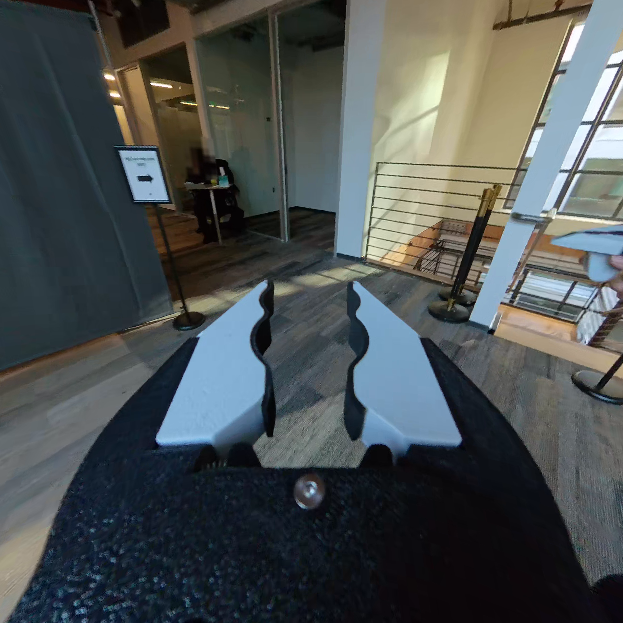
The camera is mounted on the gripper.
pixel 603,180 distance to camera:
4.19 meters
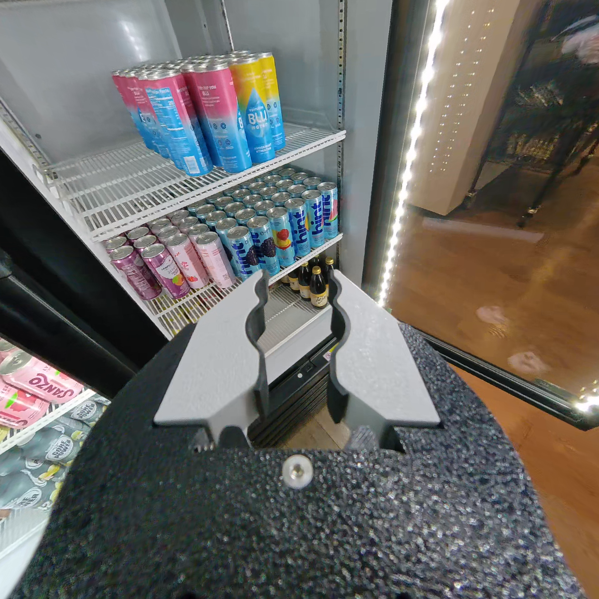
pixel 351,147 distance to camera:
0.63 meters
